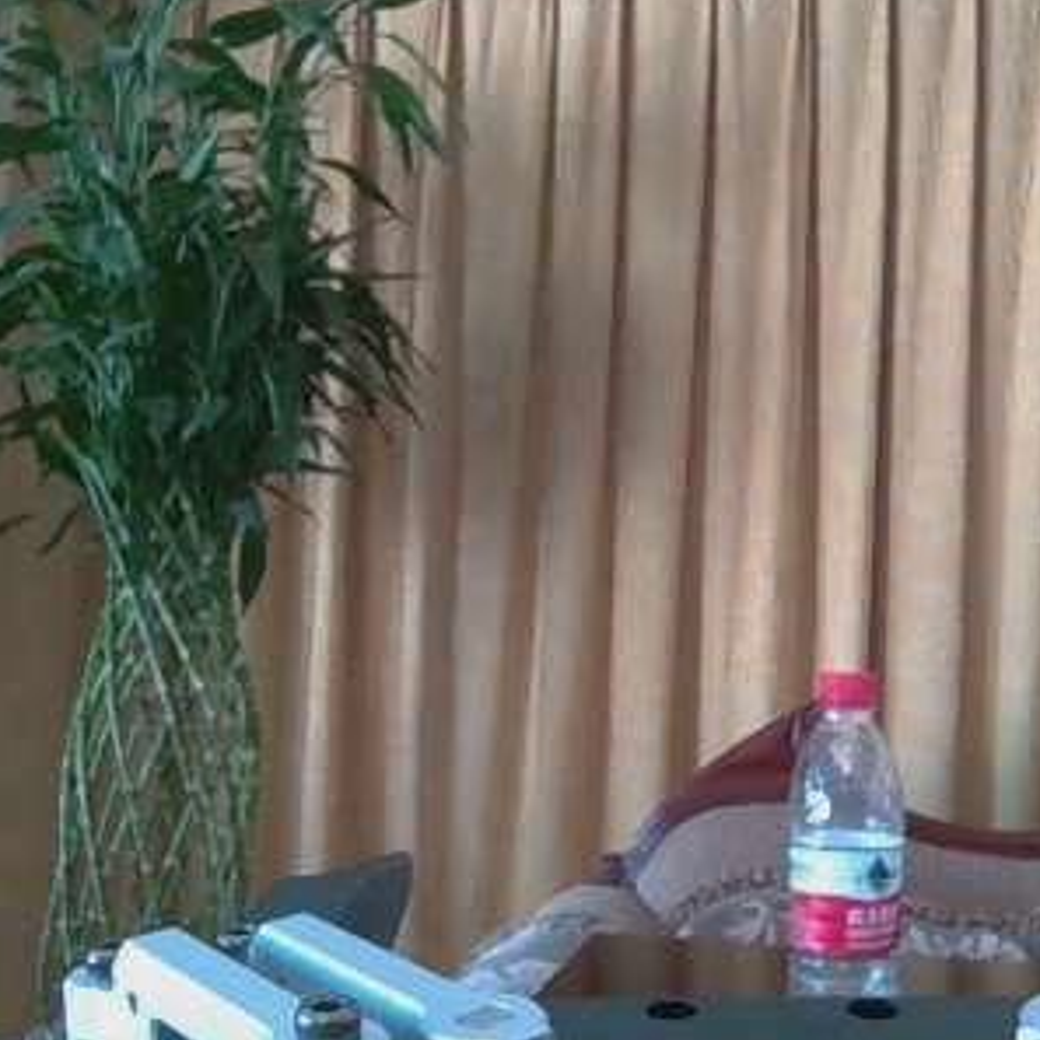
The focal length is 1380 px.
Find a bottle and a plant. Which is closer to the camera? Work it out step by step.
Bottle: pixel (849, 803), depth: about 72.0 cm
Plant: pixel (187, 330), depth: about 206.1 cm
Compare the depths: 72.0 < 206.1
Closer: bottle
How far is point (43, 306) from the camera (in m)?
2.04
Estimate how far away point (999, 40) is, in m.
2.66
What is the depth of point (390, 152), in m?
2.83
